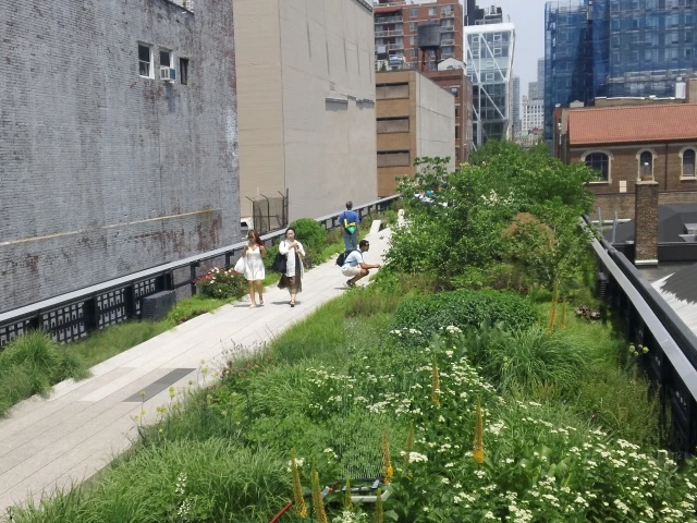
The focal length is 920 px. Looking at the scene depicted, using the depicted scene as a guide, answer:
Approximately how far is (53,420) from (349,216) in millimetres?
13049

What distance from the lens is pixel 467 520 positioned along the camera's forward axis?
5612 mm

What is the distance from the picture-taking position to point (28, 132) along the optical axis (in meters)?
16.7

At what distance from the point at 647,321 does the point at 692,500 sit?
16.2ft

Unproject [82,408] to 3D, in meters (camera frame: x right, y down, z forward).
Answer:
(-3.09, 1.70, 10.59)

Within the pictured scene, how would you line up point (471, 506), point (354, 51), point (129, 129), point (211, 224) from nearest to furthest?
point (471, 506)
point (129, 129)
point (211, 224)
point (354, 51)

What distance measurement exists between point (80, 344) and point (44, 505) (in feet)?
24.8

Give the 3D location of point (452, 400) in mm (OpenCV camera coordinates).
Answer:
(888, 1187, 7933)

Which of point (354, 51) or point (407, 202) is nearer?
point (407, 202)

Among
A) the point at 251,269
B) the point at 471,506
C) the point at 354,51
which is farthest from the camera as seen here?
the point at 354,51

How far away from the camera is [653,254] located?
3073cm

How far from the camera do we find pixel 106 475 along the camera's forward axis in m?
7.47

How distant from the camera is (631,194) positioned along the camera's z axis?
221 feet

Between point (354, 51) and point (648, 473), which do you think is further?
point (354, 51)

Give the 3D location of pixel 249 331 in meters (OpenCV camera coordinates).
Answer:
(-1.61, 1.15, 15.06)

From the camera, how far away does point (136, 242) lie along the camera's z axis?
2129 centimetres

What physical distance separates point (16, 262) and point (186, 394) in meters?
7.53

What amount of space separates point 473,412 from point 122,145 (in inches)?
573

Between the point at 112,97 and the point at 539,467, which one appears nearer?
the point at 539,467

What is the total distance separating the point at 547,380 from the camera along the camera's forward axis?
9.80 metres

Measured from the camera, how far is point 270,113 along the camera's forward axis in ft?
119

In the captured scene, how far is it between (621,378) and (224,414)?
14.3ft

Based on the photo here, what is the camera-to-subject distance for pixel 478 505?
5.77m
